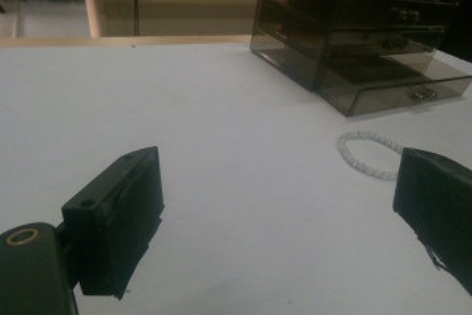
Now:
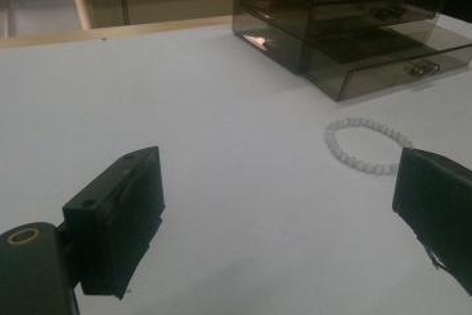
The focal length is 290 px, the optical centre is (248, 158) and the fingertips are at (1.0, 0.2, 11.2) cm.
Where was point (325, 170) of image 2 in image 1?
[338, 173]
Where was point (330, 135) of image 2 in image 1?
[342, 144]
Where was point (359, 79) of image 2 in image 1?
[367, 98]
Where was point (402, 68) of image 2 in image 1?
[404, 92]
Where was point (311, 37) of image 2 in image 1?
[325, 59]
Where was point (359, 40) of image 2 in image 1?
[365, 66]
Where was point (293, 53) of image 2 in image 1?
[308, 72]
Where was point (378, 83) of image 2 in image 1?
[383, 103]
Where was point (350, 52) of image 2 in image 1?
[358, 75]
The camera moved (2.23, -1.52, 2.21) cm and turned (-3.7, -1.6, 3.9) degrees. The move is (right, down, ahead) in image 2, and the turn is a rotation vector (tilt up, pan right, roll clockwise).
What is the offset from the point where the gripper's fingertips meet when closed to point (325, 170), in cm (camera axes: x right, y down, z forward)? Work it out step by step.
In image 1: (338, 173)
Lens distortion: small
Without the rotation = (338, 173) rotated by (3.7, 1.6, -3.9) degrees = (347, 148)
Shift in x = 347 - 325 = 22 px
Pixels from centre = 347 - 248 = 99 px
Depth = (focal length * move right - pixels from centre * move ahead) / shift = (290 * 2.23 - 99 * 2.21) / 22 = (646.7 - 218.79) / 22 = 427.91 / 22 = 19.5 cm
Right of the camera = (x - centre x) * depth / focal length = (325 - 248) * 19.5 / 290 = 5.2 cm
Down from the camera = (y - centre y) * depth / focal length = (170 - 158) * 19.5 / 290 = 0.8 cm
Offset = (right, down, depth) - fingertips = (5.2, 0.8, 19.5) - (1.0, 0.2, 11.2) = (4.2, 0.6, 8.3) cm
If I closed now, would that point be between the fingertips? no
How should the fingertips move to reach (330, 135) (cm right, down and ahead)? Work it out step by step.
In image 1: (342, 144)
Lens distortion: small
Without the rotation = (342, 144) rotated by (3.7, 1.6, -3.9) degrees = (350, 118)
Shift in x = 350 - 330 = 20 px
Pixels from centre = 350 - 248 = 102 px
Depth = (focal length * move right - pixels from centre * move ahead) / shift = (290 * 2.23 - 102 * 2.21) / 20 = (646.7 - 225.42) / 20 = 421.28 / 20 = 21.1 cm
Right of the camera = (x - centre x) * depth / focal length = (330 - 248) * 21.1 / 290 = 6.0 cm
Down from the camera = (y - centre y) * depth / focal length = (135 - 158) * 21.1 / 290 = -1.7 cm
Offset = (right, down, depth) - fingertips = (6.0, -1.7, 21.1) - (1.0, 0.2, 11.2) = (5.0, -1.9, 9.9) cm
If I closed now, would that point be between the fingertips? no
